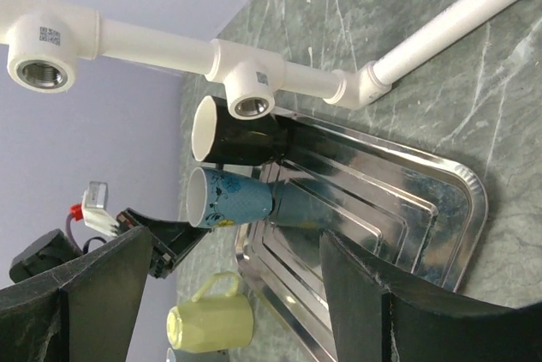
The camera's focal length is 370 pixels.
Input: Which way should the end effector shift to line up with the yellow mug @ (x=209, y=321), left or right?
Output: left
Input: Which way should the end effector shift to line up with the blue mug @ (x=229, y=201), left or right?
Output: left
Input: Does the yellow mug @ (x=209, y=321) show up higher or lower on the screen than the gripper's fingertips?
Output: lower
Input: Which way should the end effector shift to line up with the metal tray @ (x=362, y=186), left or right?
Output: right
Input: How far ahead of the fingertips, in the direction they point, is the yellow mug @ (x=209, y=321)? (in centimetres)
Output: 11.3
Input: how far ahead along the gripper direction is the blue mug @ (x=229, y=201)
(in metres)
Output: 0.216
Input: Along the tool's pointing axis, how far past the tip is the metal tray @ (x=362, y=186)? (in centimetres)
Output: 16.7
